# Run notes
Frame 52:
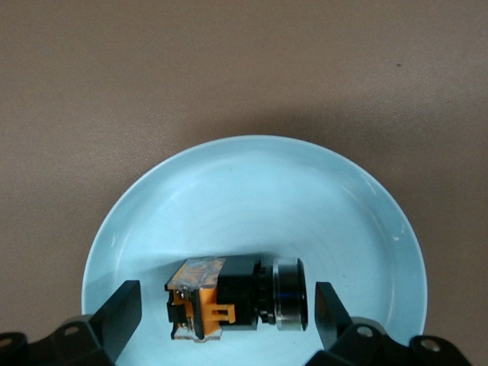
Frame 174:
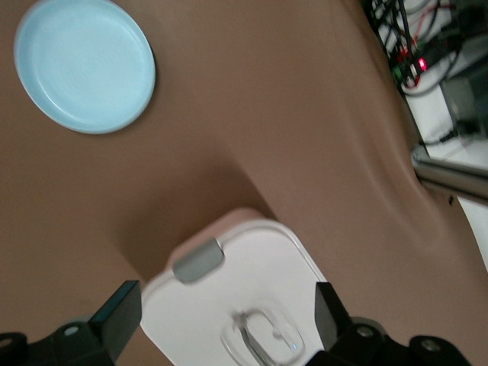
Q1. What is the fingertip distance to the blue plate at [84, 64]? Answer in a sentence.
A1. The distance separating the blue plate at [84, 64] from the fingertips is 42.0 centimeters.

